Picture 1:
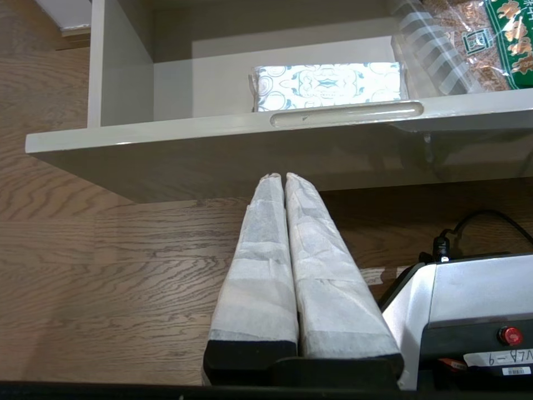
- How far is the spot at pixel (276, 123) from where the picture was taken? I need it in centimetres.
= 31.4
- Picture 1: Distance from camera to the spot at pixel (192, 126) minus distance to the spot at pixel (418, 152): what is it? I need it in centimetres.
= -7.7
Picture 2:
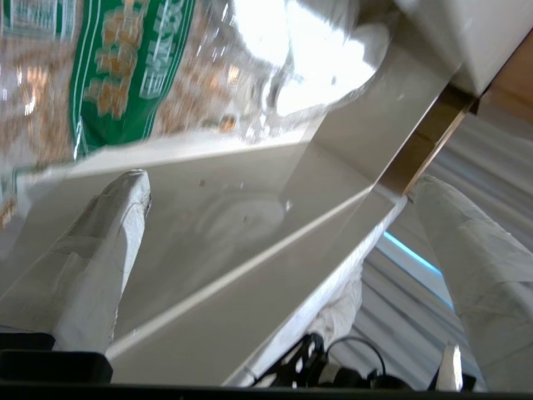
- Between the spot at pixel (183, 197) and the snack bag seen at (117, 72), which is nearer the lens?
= snack bag seen at (117, 72)
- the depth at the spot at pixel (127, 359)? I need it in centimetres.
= 20.1
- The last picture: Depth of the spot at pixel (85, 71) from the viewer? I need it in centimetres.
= 20.9
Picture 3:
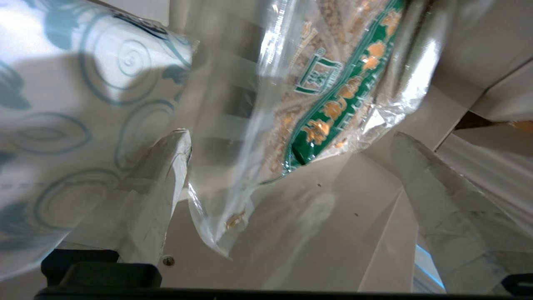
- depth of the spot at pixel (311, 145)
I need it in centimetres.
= 24.6
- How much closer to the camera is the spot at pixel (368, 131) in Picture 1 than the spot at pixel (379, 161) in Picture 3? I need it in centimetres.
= 32.9
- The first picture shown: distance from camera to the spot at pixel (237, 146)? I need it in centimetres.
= 33.9
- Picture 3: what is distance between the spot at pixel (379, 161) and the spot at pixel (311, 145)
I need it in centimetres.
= 46.9
